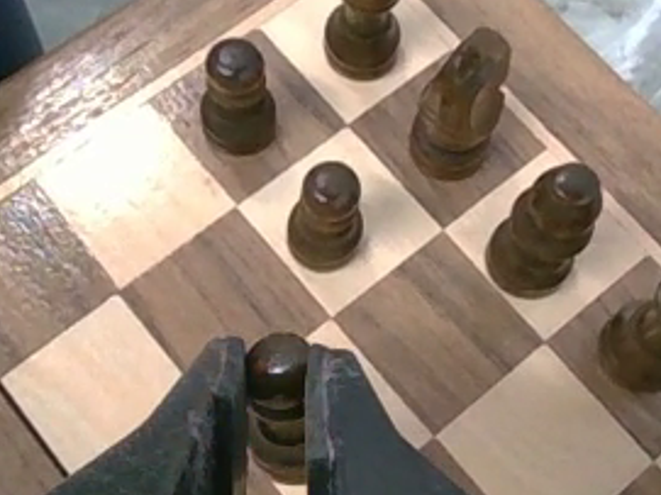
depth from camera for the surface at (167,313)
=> Approx. 20.9 centimeters.
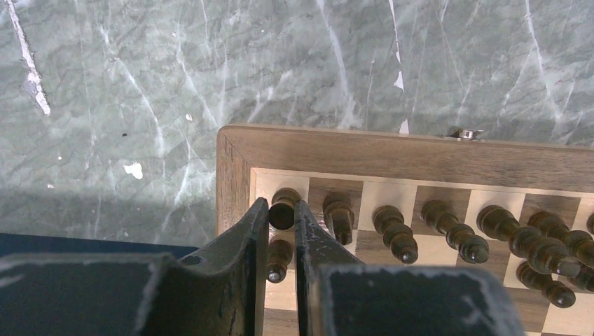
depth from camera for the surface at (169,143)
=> Approx. 19.7 centimeters.
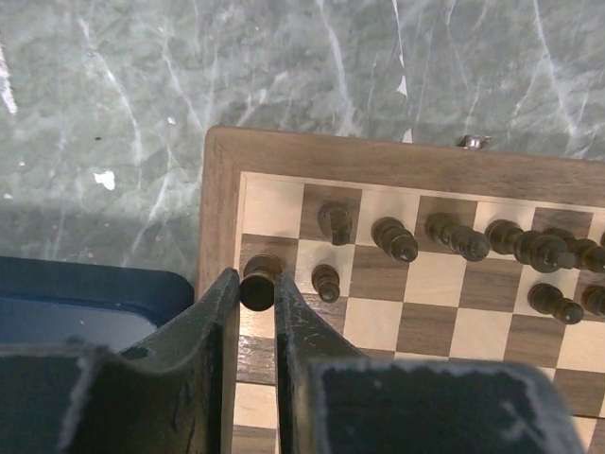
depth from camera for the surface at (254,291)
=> Approx. 14.0 centimeters.
